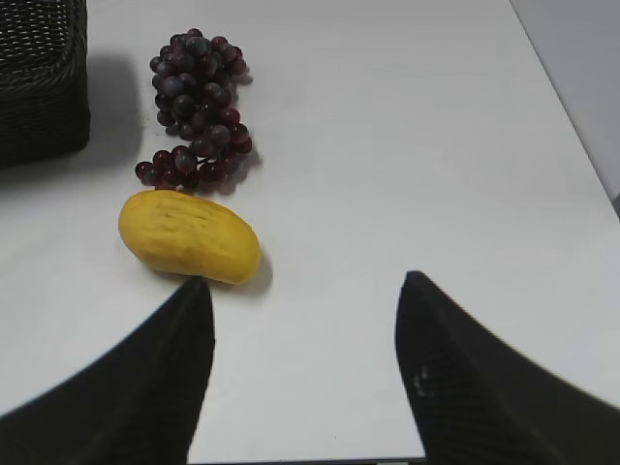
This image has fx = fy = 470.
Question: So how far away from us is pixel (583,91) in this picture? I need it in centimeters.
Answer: approx. 47.4 cm

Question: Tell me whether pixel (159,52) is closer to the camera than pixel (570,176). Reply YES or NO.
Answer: NO

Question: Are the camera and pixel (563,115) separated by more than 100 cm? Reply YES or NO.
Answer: NO

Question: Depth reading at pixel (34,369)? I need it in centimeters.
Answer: approx. 33.5 cm

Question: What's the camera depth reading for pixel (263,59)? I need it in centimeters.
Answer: approx. 53.4 cm

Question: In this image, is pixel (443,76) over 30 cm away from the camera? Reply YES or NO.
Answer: YES

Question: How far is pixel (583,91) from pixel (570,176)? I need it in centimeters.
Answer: approx. 10.3 cm

